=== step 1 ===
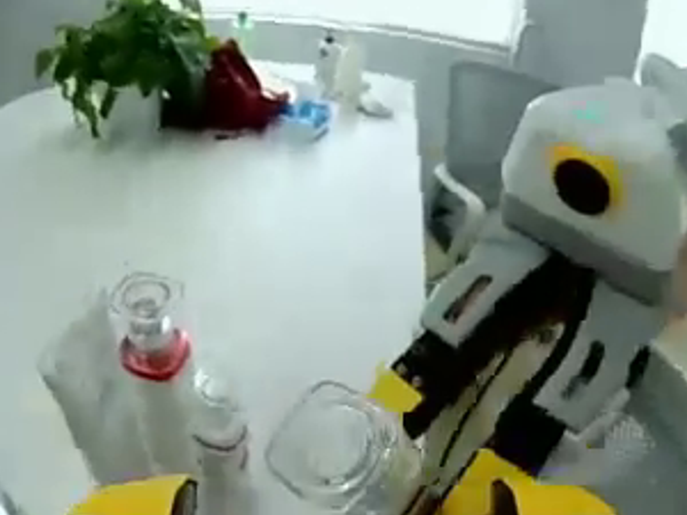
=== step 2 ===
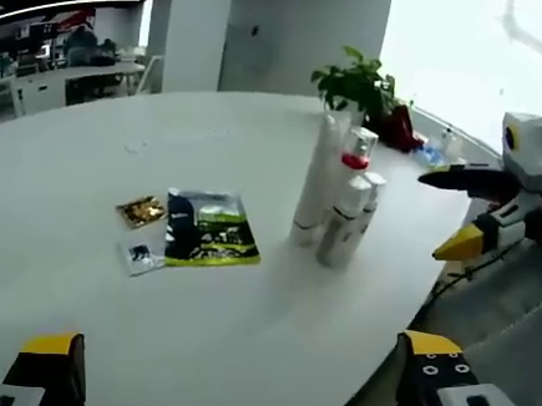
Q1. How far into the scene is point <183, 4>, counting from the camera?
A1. About 207.3 centimeters

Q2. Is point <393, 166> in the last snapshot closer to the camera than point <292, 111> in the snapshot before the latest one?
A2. Yes

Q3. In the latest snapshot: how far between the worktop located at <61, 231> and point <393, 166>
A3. About 87.3 centimeters

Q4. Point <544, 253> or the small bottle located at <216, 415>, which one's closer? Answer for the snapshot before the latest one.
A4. Point <544, 253>

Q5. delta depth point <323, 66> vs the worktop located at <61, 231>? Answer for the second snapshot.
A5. About 230.2 centimeters

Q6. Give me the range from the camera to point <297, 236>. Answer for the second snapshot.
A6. About 35.7 centimeters

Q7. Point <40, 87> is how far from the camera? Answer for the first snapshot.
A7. About 233.5 centimeters

